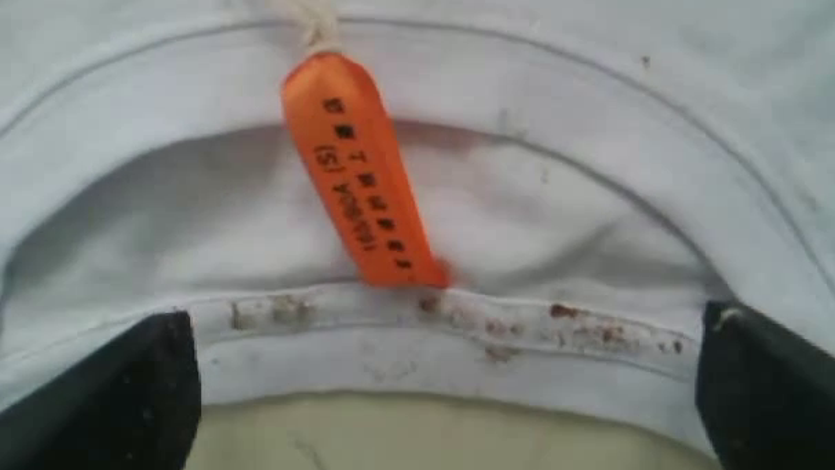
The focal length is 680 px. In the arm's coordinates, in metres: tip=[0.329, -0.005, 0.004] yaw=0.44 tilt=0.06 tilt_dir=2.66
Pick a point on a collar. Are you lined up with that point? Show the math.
Collar: at (455, 352)
Where the gripper would land: (450, 295)
Gap right in the image ≈ 0.001 m
Gap up in the image ≈ -0.014 m
Image right, in the arm's axes = (cos(yaw), sin(yaw)) = (cos(0.44), sin(0.44)) = (0.905, 0.426)
Image up, in the arm's axes = (-sin(yaw), cos(yaw)) = (-0.426, 0.905)
Move = gap right * image right + gap up * image up = 0.001 * (0.905, 0.426) + (-0.014) * (-0.426, 0.905) = (0.007, -0.012) m
Goal = tip + move = (0.329, -0.005) + (0.007, -0.012) = (0.336, -0.017) m
Distance to move = sqrt(0.007^2 + (-0.012)^2) = 0.014 m
Lined up (within 0.02 m)? 0.014 < 0.02, so yes
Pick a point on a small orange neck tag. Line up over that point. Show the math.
Small orange neck tag: at (352, 171)
Where the gripper would land: (450, 295)
Gap right in the image ≈ -0.017 m
Gap up in the image ≈ 0.031 m
Image right, in the arm's axes = (cos(yaw), sin(yaw)) = (cos(0.44), sin(0.44)) = (0.905, 0.426)
Image up, in the arm's axes = (-sin(yaw), cos(yaw)) = (-0.426, 0.905)
Move = gap right * image right + gap up * image up = -0.017 * (0.905, 0.426) + 0.031 * (-0.426, 0.905) = (-0.029, 0.021) m
Goal = tip + move = (0.329, -0.005) + (-0.029, 0.021) = (0.300, 0.016) m
Distance to move = sqrt((-0.029)^2 + 0.021^2) = 0.036 m
Lined up before moving (within 0.02 m)? 0.036 >= 0.02, so no
